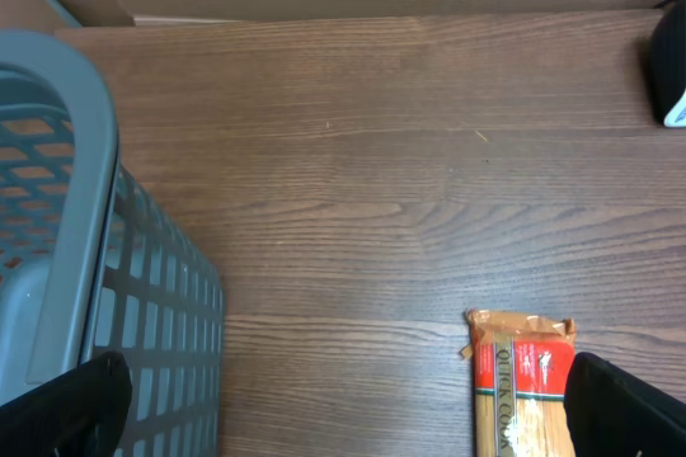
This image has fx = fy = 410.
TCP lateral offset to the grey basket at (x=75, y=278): left 4 inches
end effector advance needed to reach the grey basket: 2 inches
